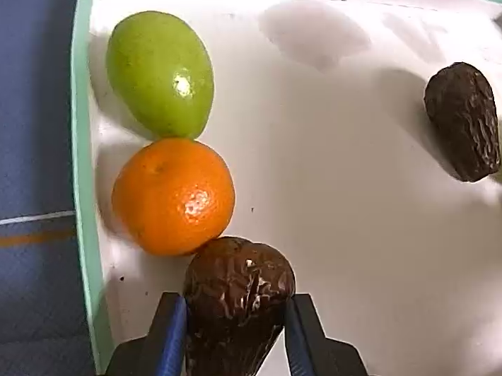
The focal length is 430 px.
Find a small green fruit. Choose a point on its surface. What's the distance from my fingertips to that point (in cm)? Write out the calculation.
Where the fingertips would meet: at (227, 302), depth ≈ 13.1 cm
Small green fruit: at (158, 64), depth ≈ 14.5 cm
Ahead = object depth - fingertip depth = 14.5 - 13.1 = 1.4 cm
Right of the fingertips ≈ -2.4 cm
Down from the fingertips ≈ -7.8 cm
Straight-line distance = sqrt(ahead^2 + right^2 + down^2) = sqrt(1.4^2 + (-2.4)^2 + (-7.8)^2) = 8.3 cm
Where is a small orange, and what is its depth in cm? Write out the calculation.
Location: (173, 195)
Edge pixels: (125, 226), (225, 163)
Apparent size = sqrt((225 - 125)^2 + (226 - 163)^2) = 118 px
Actual size ≈ 3.7 cm
Depth = focal length * actual size / apparent size = 430 * 3.7 / 118 = 13.5 cm
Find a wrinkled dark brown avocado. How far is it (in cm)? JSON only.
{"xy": [236, 285], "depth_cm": 11.5}
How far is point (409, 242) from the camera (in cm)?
17.1
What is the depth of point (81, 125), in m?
0.137
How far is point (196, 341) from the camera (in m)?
0.115
